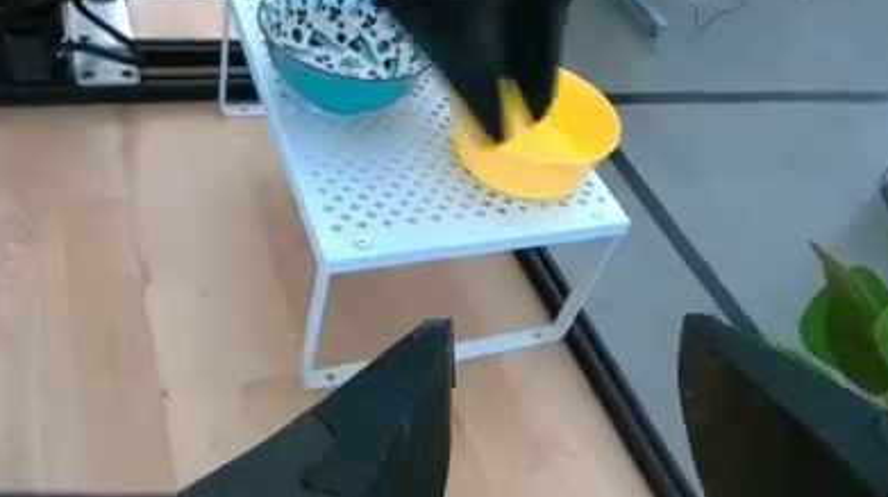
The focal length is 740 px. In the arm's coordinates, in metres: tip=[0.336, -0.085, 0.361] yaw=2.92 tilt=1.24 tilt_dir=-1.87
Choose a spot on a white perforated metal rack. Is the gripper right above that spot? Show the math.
White perforated metal rack: pixel (419, 180)
Where the gripper would land: below the picture
Offset right in the picture ≈ -0.007 m
Offset up in the picture ≈ 0.315 m
Picture right, in the arm's axes = (cos(yaw), sin(yaw)) = (cos(2.92), sin(2.92)) = (-0.976, 0.220)
Picture up, in the arm's axes = (-sin(yaw), cos(yaw)) = (-0.220, -0.976)
Move = offset right × picture right + offset up × picture up = -0.007 × (-0.976, 0.220) + 0.315 × (-0.220, -0.976) = (-0.062, -0.309) m
Goal = tip + move = (0.336, -0.085) + (-0.062, -0.309) = (0.274, -0.394) m
Distance to move = √((-0.062)² + (-0.309)²) = 0.315 m
Lined up (within 0.02 m)? 0.315 ≥ 0.02, so no
